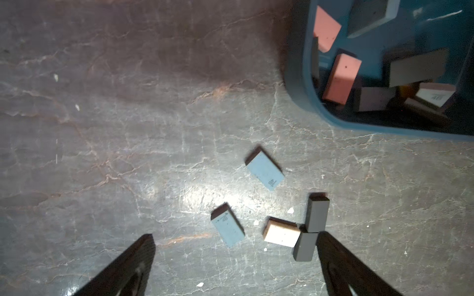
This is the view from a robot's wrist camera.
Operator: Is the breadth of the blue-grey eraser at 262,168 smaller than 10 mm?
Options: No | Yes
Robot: No
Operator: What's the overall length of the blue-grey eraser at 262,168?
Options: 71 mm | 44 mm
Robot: 44 mm
